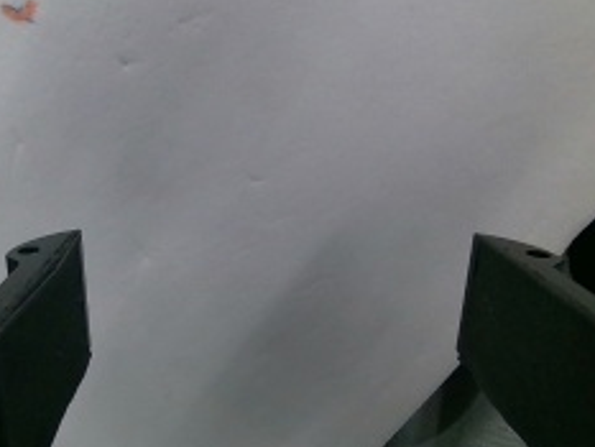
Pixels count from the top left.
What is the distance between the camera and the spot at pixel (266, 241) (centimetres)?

about 15 cm

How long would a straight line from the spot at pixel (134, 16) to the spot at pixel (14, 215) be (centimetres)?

about 6 cm

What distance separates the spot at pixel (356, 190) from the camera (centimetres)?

about 15 cm

